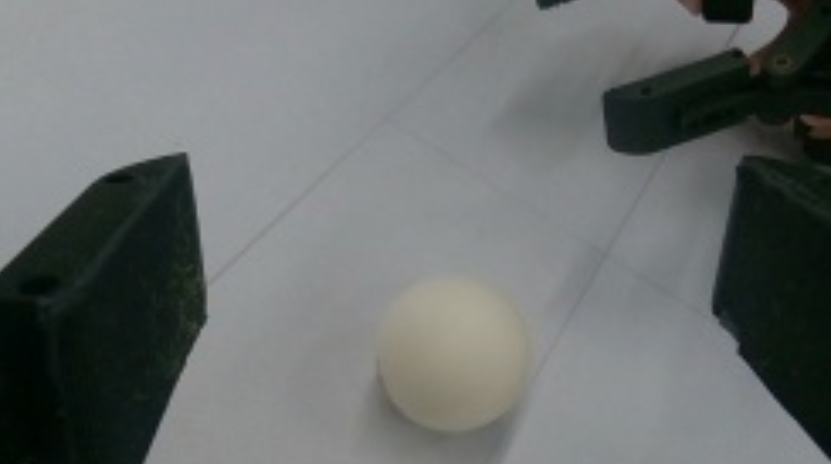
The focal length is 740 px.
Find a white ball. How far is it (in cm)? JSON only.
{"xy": [456, 357], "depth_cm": 17.4}
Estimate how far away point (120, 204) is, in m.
0.092
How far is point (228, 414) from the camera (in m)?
0.189
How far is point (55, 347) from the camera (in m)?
0.073
